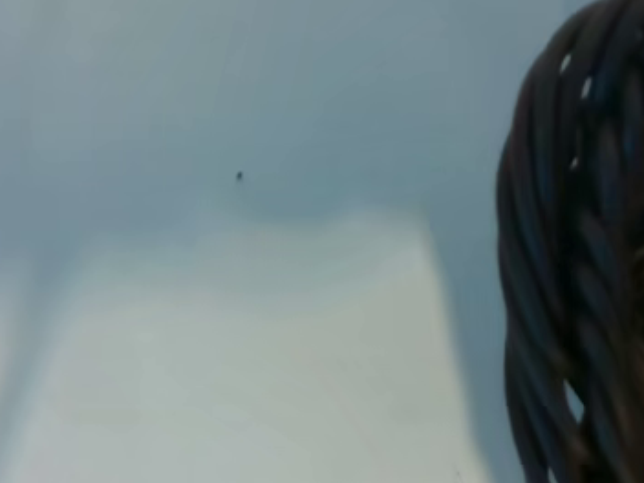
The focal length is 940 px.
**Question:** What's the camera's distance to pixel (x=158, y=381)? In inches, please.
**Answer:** 8.3 inches

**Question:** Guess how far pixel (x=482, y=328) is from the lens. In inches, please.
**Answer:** 8.0 inches

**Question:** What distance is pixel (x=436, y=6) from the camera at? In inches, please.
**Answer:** 8.0 inches

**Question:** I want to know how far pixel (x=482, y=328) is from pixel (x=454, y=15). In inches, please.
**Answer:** 2.6 inches

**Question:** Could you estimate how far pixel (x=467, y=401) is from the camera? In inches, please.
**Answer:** 8.1 inches

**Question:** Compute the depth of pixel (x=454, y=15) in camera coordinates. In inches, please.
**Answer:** 8.0 inches

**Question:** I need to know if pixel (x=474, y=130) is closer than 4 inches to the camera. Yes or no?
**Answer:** No

